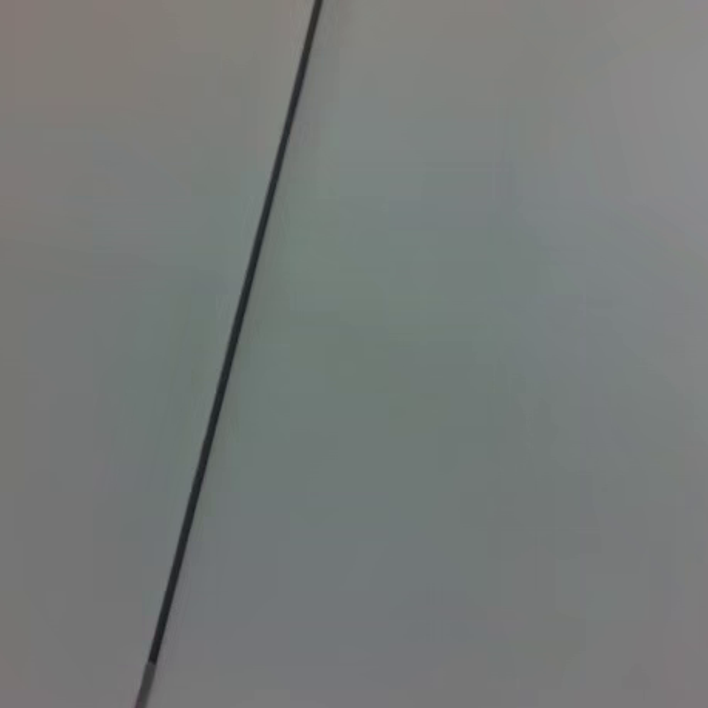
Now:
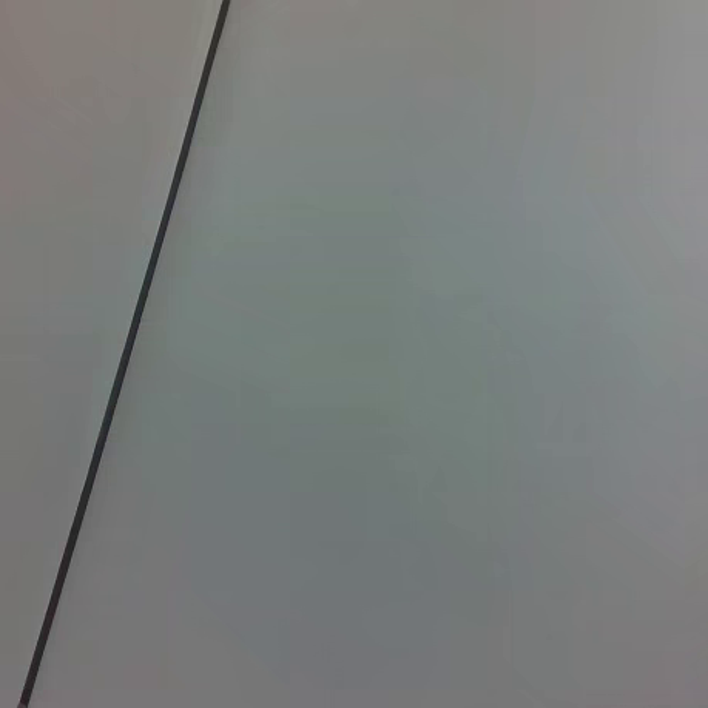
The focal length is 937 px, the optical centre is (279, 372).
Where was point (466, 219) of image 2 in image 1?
[618, 123]
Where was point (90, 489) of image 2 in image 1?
[209, 434]
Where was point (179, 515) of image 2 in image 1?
[306, 461]
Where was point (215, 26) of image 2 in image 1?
out of view
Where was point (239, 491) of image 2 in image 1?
[371, 433]
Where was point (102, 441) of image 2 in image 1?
[220, 383]
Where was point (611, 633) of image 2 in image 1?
out of view
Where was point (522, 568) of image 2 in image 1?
[693, 514]
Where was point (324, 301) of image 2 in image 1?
[458, 222]
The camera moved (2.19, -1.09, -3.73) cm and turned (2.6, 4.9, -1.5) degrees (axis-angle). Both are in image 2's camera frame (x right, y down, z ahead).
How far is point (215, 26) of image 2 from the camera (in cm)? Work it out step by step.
In image 1: out of view, so can't triangulate
Depth by eye ≈ 47.1 cm
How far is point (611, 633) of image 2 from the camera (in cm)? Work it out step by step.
In image 1: out of view, so can't triangulate
Depth by eye ≈ 43.5 cm
